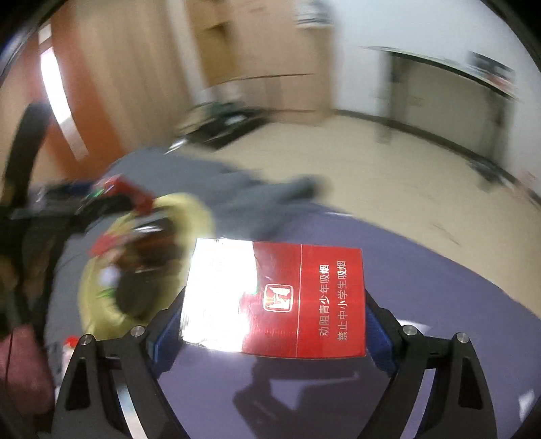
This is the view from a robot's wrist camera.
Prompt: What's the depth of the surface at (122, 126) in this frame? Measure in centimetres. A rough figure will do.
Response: 125 cm

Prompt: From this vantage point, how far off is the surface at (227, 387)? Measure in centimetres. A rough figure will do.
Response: 17 cm

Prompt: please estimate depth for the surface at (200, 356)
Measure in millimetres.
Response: 198 mm

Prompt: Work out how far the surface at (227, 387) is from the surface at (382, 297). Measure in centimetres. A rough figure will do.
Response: 19 cm

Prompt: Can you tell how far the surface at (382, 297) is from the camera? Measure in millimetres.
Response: 197 mm

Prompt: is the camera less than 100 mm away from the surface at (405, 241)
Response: no

